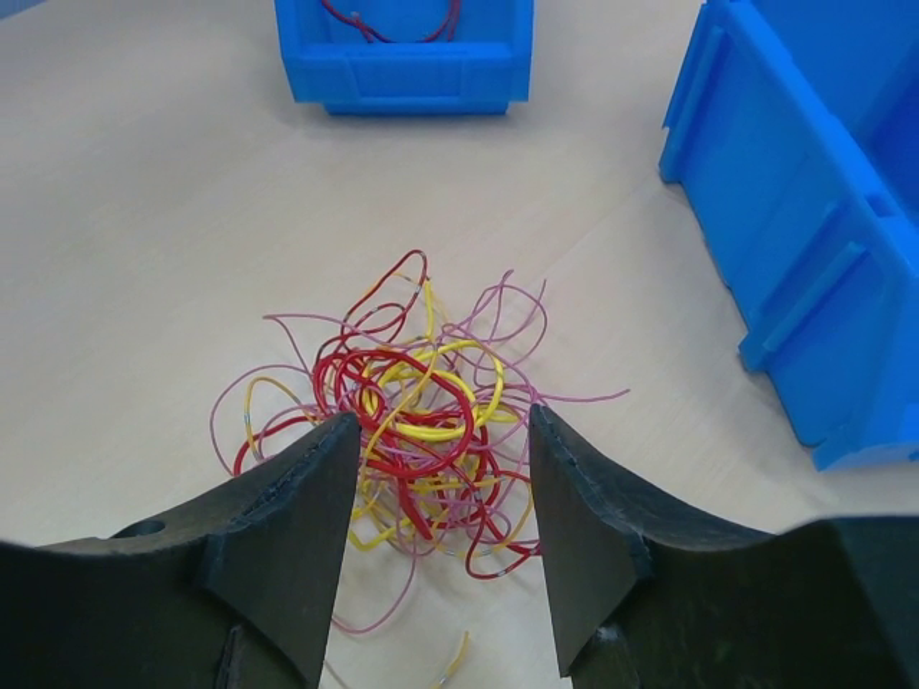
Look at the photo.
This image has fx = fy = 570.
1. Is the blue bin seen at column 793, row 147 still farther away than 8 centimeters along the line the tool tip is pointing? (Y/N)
Y.
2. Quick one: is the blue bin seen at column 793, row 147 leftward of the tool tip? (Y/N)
N.
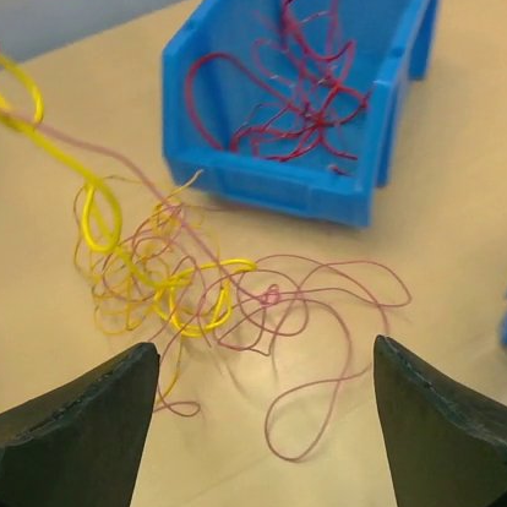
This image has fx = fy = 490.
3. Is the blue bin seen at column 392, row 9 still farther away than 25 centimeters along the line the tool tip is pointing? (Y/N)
Y.
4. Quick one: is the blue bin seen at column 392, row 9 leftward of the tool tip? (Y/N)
N.
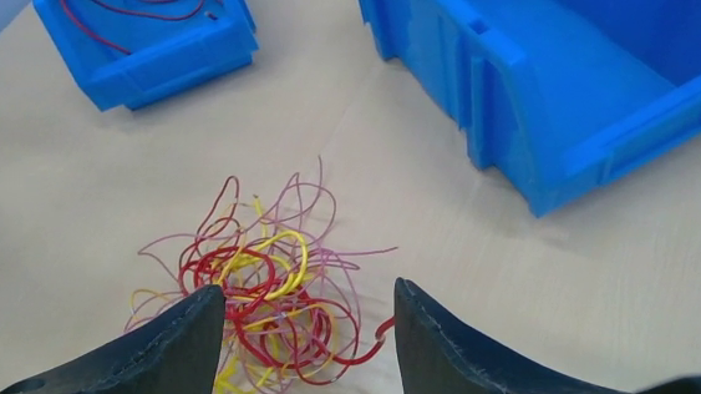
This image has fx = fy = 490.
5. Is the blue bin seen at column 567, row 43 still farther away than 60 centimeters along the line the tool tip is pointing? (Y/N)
N.
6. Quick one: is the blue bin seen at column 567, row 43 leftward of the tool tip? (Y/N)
N.
